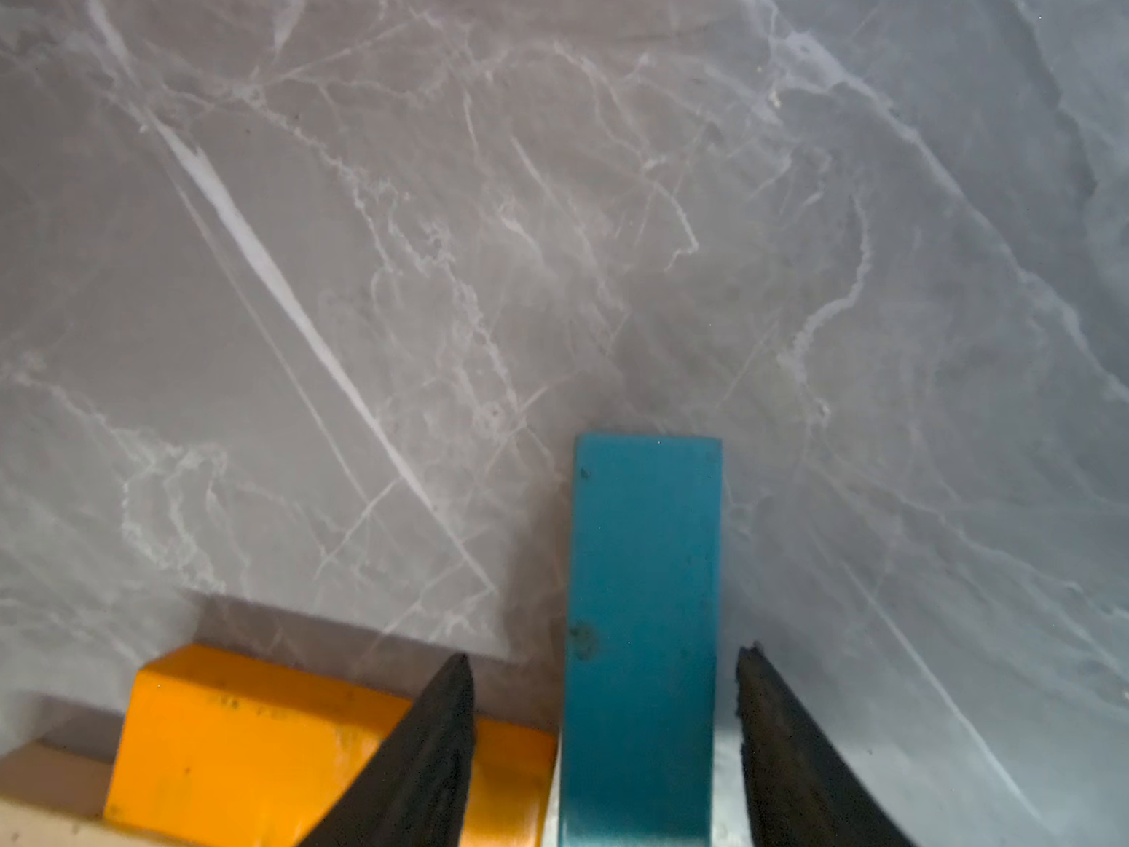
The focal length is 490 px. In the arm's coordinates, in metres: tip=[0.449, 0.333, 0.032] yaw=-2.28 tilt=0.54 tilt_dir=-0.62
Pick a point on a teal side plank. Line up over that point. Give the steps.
Teal side plank: pixel (644, 561)
Spot straight below the gripper: (611, 681)
Gap right in the picture ≈ 0.006 m
Gap up in the picture ≈ 0.022 m
Picture right, in the arm's axes = (cos(yaw), sin(yaw)) = (cos(-2.28), sin(-2.28)) = (-0.651, -0.759)
Picture up, in the arm's axes = (-sin(yaw), cos(yaw)) = (0.759, -0.651)
Move = gap right · picture right + gap up · picture up = 0.006 · (-0.651, -0.759) + 0.022 · (0.759, -0.651) = (0.013, -0.019) m
Goal = tip + move = (0.449, 0.333) + (0.013, -0.019) = (0.462, 0.314) m
Distance to move = √(0.013² + (-0.019)²) = 0.023 m
Already lined up (within 0.02 m)? 0.023 ≥ 0.02, so no
